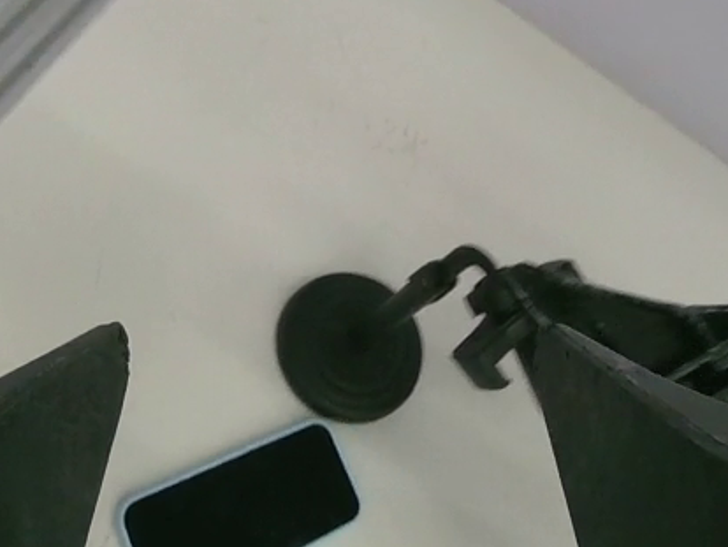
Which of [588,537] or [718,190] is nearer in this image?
[588,537]

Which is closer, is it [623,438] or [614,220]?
[623,438]

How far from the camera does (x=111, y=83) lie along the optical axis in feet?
1.676

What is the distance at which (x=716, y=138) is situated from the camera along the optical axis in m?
0.774

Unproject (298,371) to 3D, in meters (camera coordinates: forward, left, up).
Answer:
(0.476, 0.046, -0.068)

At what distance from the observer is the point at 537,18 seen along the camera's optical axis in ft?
2.395

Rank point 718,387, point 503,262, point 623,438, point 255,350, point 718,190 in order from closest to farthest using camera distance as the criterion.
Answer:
point 623,438 < point 718,387 < point 255,350 < point 503,262 < point 718,190

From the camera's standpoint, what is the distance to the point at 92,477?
127mm

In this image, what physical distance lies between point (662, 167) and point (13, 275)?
62.0 centimetres

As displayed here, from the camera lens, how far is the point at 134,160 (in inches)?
19.55

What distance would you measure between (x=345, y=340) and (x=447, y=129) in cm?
24.2

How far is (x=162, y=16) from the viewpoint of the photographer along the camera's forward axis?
549 millimetres

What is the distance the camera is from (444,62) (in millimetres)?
655

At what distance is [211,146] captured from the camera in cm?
52.5

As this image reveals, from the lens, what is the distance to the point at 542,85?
69.8 centimetres

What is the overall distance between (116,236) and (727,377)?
37.6 cm

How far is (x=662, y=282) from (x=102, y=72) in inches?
20.87

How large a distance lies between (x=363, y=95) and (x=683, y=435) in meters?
0.545

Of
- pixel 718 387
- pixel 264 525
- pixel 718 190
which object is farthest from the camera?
pixel 718 190

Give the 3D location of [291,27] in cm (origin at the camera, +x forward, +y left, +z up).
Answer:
(59.7, 6.4, 21.6)

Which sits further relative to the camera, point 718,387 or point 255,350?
point 255,350

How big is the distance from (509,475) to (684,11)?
0.474m

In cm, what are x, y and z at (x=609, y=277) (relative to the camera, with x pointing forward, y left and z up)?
(64.0, -22.5, -0.3)
